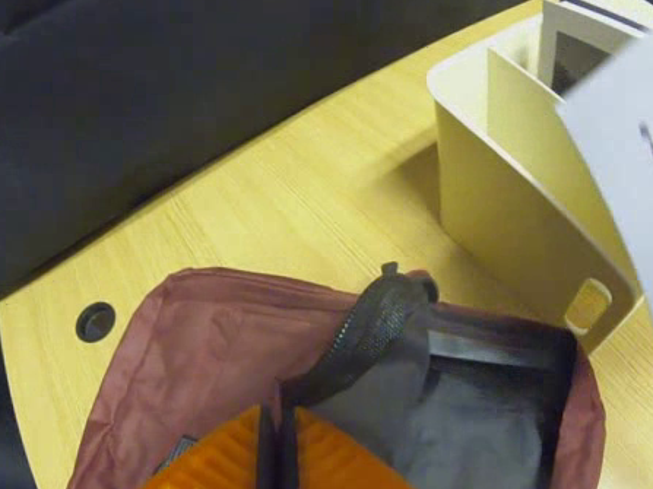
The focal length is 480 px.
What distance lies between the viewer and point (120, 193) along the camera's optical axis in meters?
0.543

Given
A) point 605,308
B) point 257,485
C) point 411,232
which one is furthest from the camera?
point 411,232

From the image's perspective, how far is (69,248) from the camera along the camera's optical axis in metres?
0.598

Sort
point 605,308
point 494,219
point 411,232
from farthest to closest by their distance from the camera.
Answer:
point 411,232 → point 494,219 → point 605,308

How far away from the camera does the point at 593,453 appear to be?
295mm

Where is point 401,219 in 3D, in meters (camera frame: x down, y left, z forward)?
(-0.032, -0.087, 0.534)

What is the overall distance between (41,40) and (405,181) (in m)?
0.438

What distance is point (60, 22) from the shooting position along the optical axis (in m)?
0.315

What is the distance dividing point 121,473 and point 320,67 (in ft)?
1.868

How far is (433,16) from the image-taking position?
61.1 cm

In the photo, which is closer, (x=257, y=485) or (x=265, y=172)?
(x=257, y=485)

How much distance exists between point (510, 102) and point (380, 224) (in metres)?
0.214

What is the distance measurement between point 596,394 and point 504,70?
1.092ft

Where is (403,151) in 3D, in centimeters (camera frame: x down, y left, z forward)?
(-13.7, -10.3, 59.4)

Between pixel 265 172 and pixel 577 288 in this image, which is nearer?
pixel 577 288

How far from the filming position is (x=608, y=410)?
354 millimetres

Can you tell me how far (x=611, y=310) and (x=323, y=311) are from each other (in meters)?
0.238

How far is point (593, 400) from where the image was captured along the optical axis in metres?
0.319

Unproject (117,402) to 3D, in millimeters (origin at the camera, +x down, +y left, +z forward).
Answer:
(151, 168, 339)

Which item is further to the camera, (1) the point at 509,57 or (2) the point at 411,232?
(2) the point at 411,232

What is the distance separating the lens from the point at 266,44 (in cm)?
48.9

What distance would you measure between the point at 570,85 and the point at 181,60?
391 millimetres

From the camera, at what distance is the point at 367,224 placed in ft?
1.770
